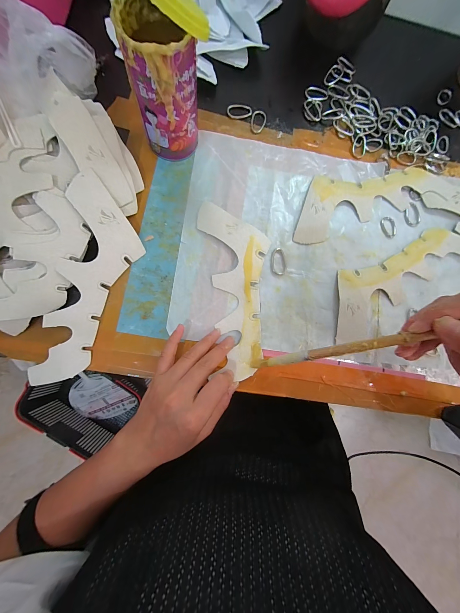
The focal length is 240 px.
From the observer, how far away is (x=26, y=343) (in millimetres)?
258

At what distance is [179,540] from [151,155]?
39.9 cm

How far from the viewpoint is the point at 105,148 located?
0.256m

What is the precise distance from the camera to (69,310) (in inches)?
10.37

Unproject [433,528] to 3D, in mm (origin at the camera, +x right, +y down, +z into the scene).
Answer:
(948, 1032, 1109)

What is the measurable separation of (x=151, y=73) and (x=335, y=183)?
0.784 ft

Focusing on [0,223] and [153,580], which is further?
[0,223]

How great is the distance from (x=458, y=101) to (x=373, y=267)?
35.7 centimetres

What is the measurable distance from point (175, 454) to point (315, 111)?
1.526 feet

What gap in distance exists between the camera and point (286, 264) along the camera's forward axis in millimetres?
299

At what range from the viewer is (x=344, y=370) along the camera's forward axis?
0.955 feet

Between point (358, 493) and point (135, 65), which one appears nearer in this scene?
point (135, 65)

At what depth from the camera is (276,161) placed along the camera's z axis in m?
0.319

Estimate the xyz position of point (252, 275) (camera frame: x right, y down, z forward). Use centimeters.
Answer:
(2.8, -3.8, 28.9)

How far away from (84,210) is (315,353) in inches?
11.03

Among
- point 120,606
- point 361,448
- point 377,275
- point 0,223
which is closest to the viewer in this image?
point 120,606

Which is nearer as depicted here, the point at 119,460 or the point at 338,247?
the point at 119,460

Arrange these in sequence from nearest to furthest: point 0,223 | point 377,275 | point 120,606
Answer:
1. point 120,606
2. point 0,223
3. point 377,275

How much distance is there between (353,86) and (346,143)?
8.9 cm

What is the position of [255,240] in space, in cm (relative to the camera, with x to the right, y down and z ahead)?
(3.1, -8.1, 29.3)

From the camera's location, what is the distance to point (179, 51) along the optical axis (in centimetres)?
19.4

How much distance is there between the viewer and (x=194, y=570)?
6.69 inches

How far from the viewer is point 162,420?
0.224 m
